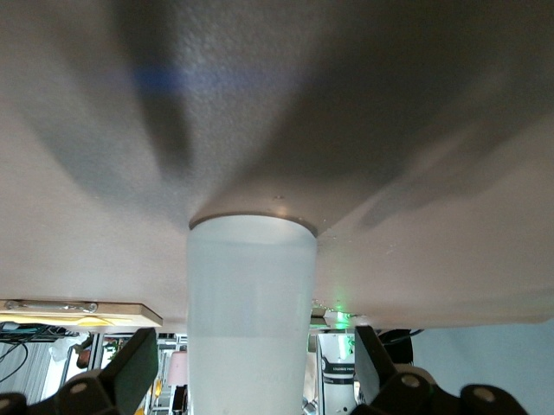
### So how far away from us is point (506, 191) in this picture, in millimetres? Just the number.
133

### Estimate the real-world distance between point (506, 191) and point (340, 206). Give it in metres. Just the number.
0.066

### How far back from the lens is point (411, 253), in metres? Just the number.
0.223

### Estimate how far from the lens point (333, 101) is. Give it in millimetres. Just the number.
85

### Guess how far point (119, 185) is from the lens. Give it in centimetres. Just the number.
13.2

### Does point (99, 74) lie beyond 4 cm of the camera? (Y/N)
Y

